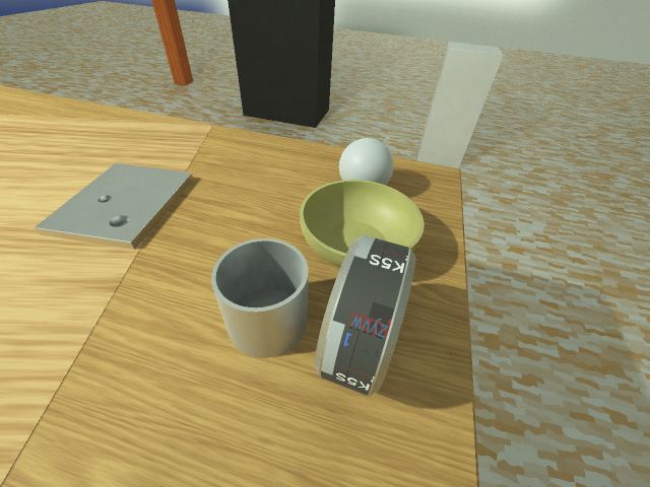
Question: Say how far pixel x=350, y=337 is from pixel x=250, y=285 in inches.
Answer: 4.3

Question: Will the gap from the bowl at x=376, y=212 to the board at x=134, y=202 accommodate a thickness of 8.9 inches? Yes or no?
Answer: no

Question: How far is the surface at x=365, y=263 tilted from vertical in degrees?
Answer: 87

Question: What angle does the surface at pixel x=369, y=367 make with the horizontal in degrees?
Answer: 70

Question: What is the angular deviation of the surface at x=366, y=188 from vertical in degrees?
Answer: 7

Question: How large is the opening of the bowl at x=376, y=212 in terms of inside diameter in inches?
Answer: 3.8

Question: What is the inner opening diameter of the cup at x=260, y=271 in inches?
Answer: 2.0

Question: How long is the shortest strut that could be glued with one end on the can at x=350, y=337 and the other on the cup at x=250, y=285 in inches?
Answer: 0.8

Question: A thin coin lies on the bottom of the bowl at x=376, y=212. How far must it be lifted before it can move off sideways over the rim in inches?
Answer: 1.3

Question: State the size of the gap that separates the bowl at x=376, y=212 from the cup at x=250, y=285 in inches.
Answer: 1.1

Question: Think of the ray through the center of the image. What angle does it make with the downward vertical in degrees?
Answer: 46

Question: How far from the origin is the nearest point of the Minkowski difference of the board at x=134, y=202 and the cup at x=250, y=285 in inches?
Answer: 4.3

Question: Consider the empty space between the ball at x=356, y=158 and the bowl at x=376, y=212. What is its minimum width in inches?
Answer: 0.3

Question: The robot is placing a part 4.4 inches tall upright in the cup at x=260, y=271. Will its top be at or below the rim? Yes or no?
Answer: no

